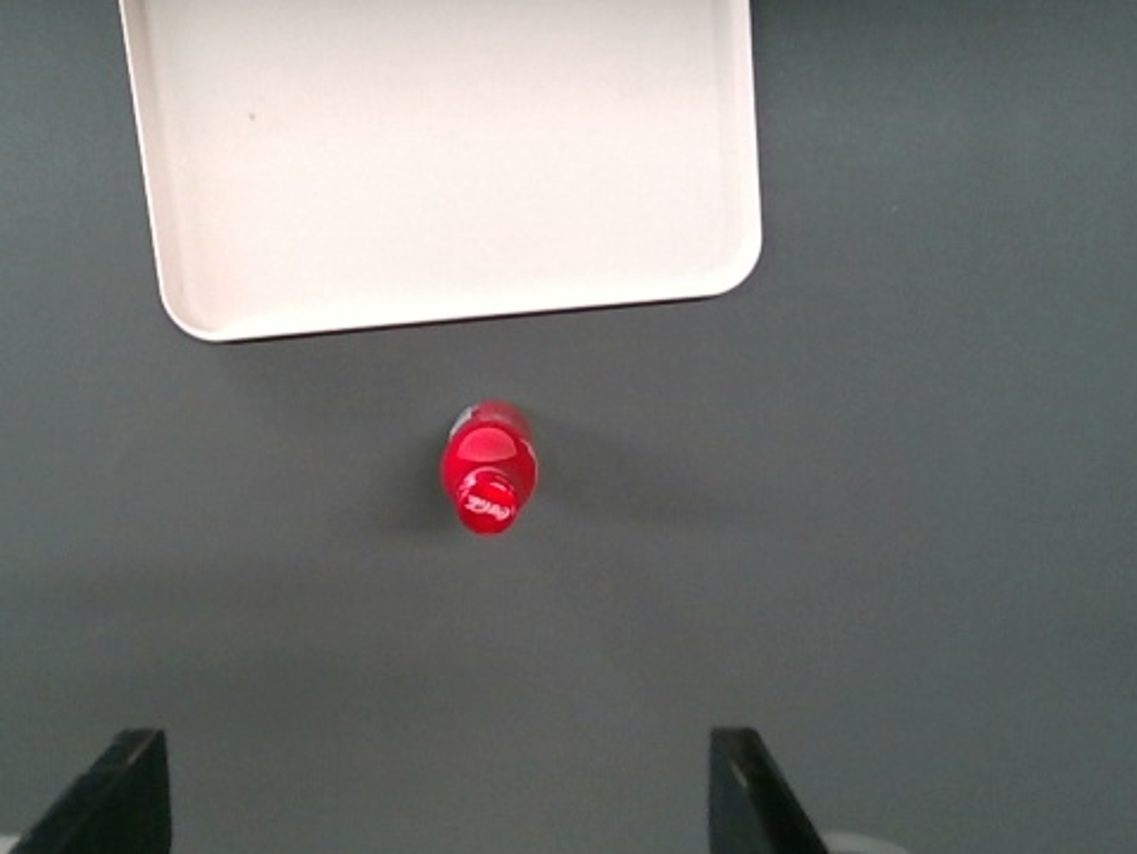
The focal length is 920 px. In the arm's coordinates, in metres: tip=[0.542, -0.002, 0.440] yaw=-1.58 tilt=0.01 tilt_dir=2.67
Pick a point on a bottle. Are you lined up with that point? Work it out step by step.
Bottle: at (488, 469)
Where the gripper would land: (474, 442)
Error right in the image ~ 0.007 m
Error up in the image ~ -0.009 m
Image right, in the arm's axes = (cos(yaw), sin(yaw)) = (cos(-1.58), sin(-1.58)) = (-0.009, -1.000)
Image up, in the arm's axes = (-sin(yaw), cos(yaw)) = (1.000, -0.009)
Move = error right * image right + error up * image up = 0.007 * (-0.009, -1.000) + (-0.009) * (1.000, -0.009) = (-0.009, -0.007) m
Goal = tip + move = (0.542, -0.002) + (-0.009, -0.007) = (0.533, -0.009) m
Distance to move = sqrt((-0.009)**2 + (-0.007)**2) = 0.011 m
Lined up (within 0.02 m)? 0.011 < 0.02, so yes
